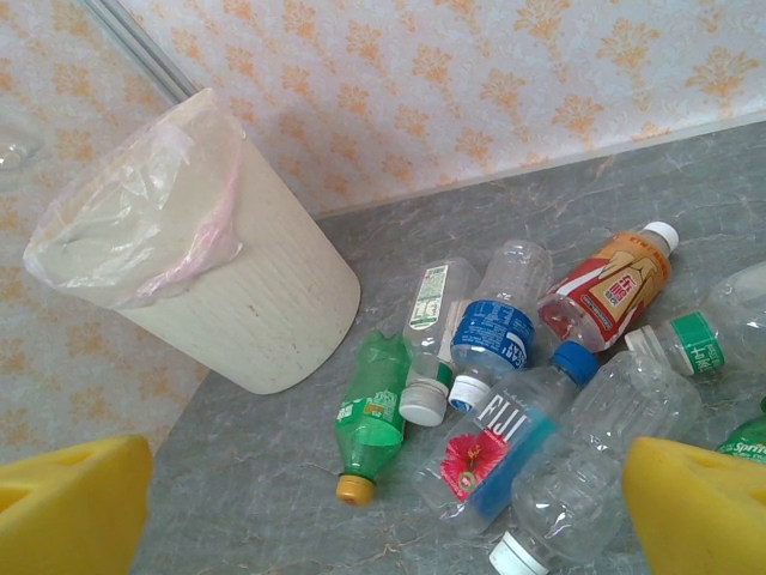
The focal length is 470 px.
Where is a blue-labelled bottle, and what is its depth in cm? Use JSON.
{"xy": [493, 338], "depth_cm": 37.7}
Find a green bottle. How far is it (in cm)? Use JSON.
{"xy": [368, 422], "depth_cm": 40.0}
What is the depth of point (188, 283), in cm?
45.3
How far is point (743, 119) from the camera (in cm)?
46.5
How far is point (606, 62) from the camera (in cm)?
50.0
